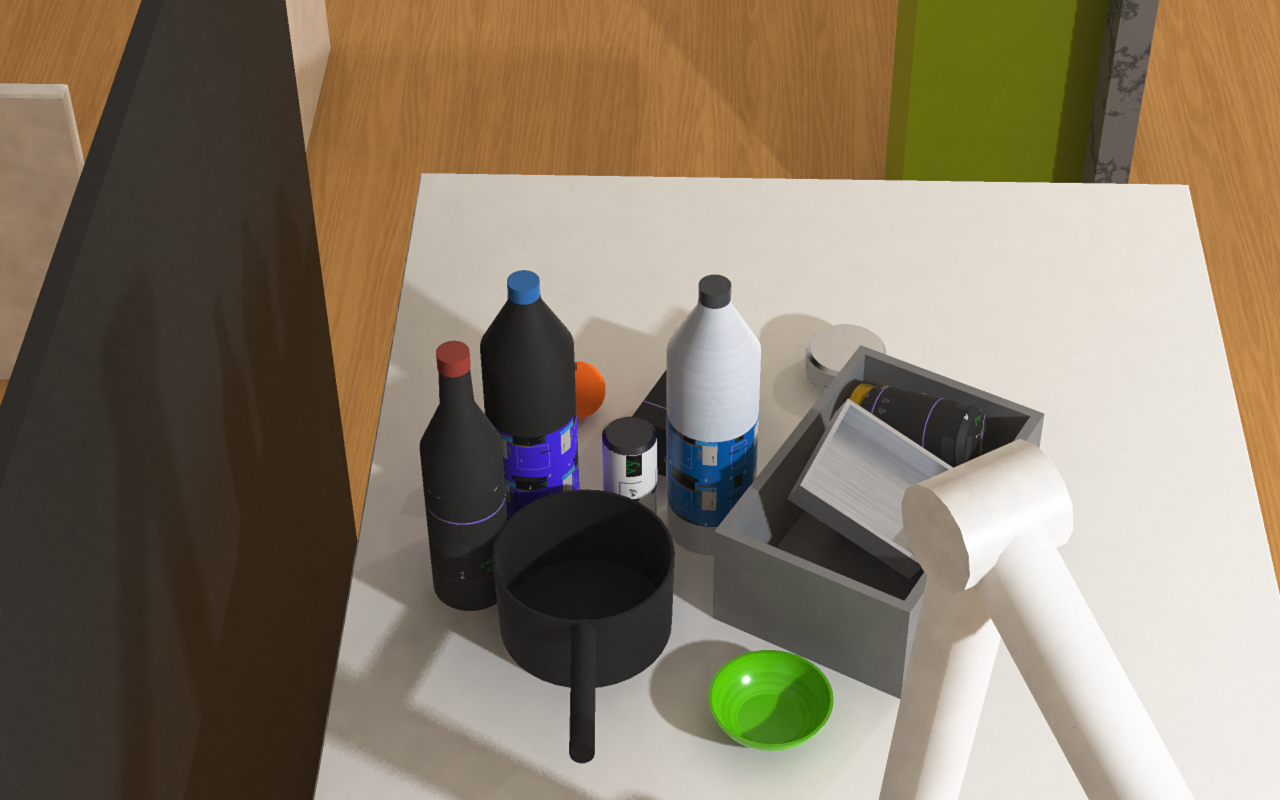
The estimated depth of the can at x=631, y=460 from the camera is seven feet.
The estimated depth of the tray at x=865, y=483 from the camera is seven feet.
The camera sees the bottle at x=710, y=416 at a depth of seven feet.
